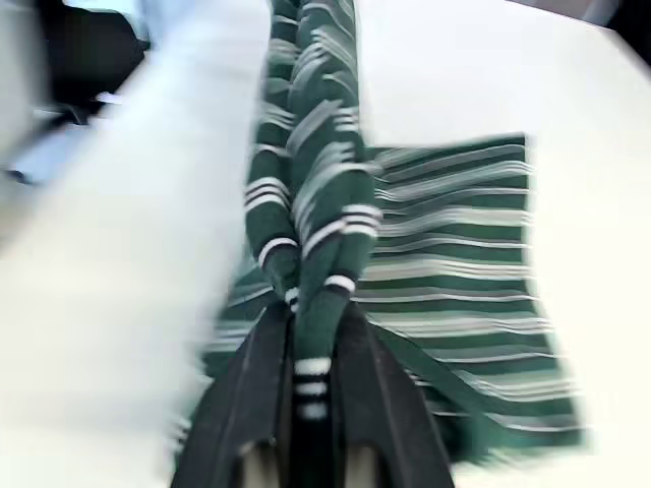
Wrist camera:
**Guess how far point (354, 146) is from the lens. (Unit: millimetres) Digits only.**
85

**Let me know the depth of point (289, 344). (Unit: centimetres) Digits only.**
6.7

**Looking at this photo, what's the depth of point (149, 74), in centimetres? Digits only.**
29.2

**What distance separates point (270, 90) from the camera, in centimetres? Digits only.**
11.0

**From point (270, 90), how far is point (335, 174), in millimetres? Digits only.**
53

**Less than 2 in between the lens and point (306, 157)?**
nope

